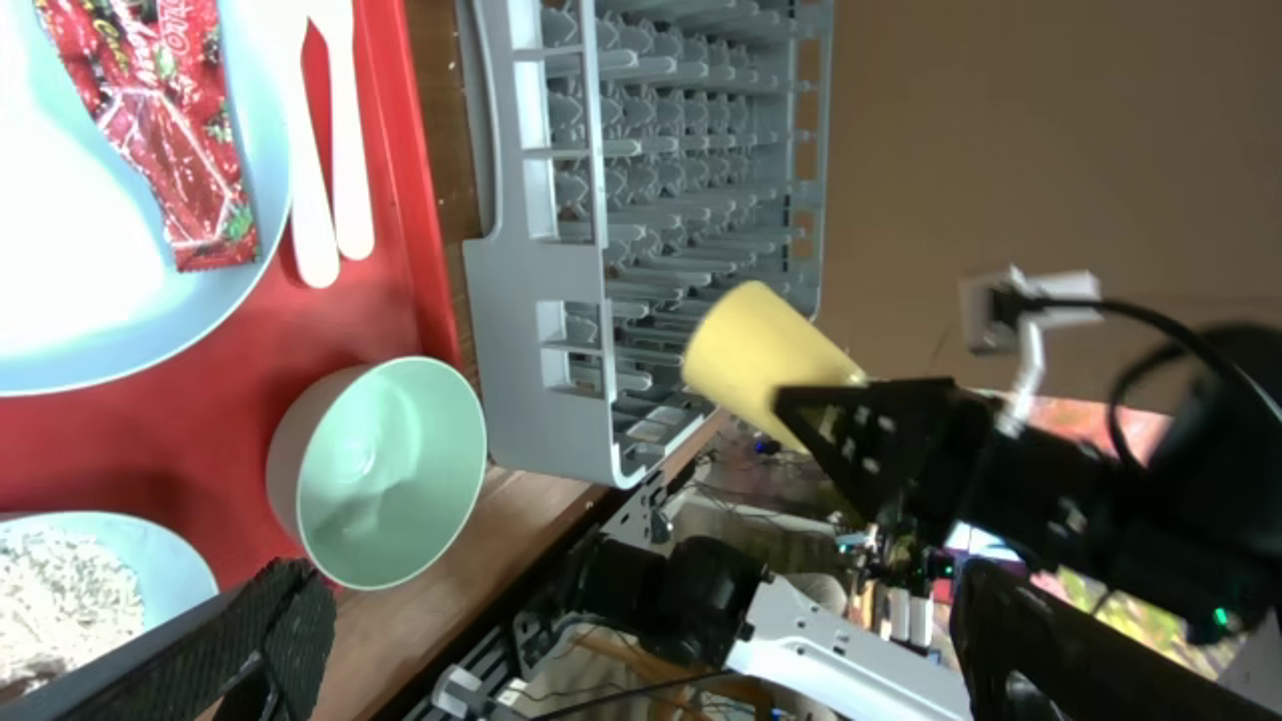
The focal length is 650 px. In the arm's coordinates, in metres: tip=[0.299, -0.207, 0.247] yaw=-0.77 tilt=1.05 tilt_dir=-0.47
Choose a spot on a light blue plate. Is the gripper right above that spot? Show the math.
Light blue plate: pixel (105, 311)
Going straight down, the gripper lands at: (25, 383)
Offset right in the image: about 0.030 m
Offset up in the image: about 0.021 m
Image right, in the arm's axes = (cos(yaw), sin(yaw)) = (cos(-0.77), sin(-0.77)) = (0.718, -0.696)
Image up, in the arm's axes = (-sin(yaw), cos(yaw)) = (0.696, 0.718)
Move = offset right * image right + offset up * image up = 0.030 * (0.718, -0.696) + 0.021 * (0.696, 0.718) = (0.036, -0.006) m
Target = tip + move = (0.299, -0.207) + (0.036, -0.006) = (0.335, -0.213) m
Distance to move = sqrt(0.036^2 + (-0.006)^2) = 0.036 m
Lined up (within 0.02 m)? 0.036 >= 0.02, so no
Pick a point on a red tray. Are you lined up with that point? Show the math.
Red tray: pixel (145, 447)
Going straight down, the gripper lands at: (25, 383)
Offset right in the image: about 0.038 m
Offset up in the image: about -0.037 m
Image right, in the arm's axes = (cos(yaw), sin(yaw)) = (cos(-0.77), sin(-0.77)) = (0.718, -0.696)
Image up, in the arm's axes = (-sin(yaw), cos(yaw)) = (0.696, 0.718)
Move = offset right * image right + offset up * image up = 0.038 * (0.718, -0.696) + (-0.037) * (0.696, 0.718) = (0.002, -0.053) m
Target = tip + move = (0.299, -0.207) + (0.002, -0.053) = (0.301, -0.260) m
Distance to move = sqrt(0.002^2 + (-0.053)^2) = 0.053 m
Lined up (within 0.02 m)? 0.053 >= 0.02, so no
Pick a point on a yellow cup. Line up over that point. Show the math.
Yellow cup: pixel (758, 349)
Going straight down, the gripper lands at: (25, 383)
Offset right in the image: about 0.252 m
Offset up in the image: about -0.010 m, ignoring height (the point only appears above the landing spot because of the viewpoint)
Image right, in the arm's axes = (cos(yaw), sin(yaw)) = (cos(-0.77), sin(-0.77)) = (0.718, -0.696)
Image up, in the arm's axes = (-sin(yaw), cos(yaw)) = (0.696, 0.718)
Move = offset right * image right + offset up * image up = 0.252 * (0.718, -0.696) + (-0.010) * (0.696, 0.718) = (0.174, -0.183) m
Target = tip + move = (0.299, -0.207) + (0.174, -0.183) = (0.473, -0.390) m
Distance to move = sqrt(0.174^2 + (-0.183)^2) = 0.253 m
Lined up before the move (within 0.02 m)? 0.253 >= 0.02, so no
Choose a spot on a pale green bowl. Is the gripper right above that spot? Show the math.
Pale green bowl: pixel (375, 457)
Going straight down, the gripper lands at: (25, 383)
Offset right in the image: about 0.148 m
Offset up in the image: about -0.075 m
Image right, in the arm's axes = (cos(yaw), sin(yaw)) = (cos(-0.77), sin(-0.77)) = (0.718, -0.696)
Image up, in the arm's axes = (-sin(yaw), cos(yaw)) = (0.696, 0.718)
Move = offset right * image right + offset up * image up = 0.148 * (0.718, -0.696) + (-0.075) * (0.696, 0.718) = (0.054, -0.157) m
Target = tip + move = (0.299, -0.207) + (0.054, -0.157) = (0.353, -0.364) m
Distance to move = sqrt(0.054^2 + (-0.157)^2) = 0.166 m
Lined up (within 0.02 m)? 0.166 >= 0.02, so no
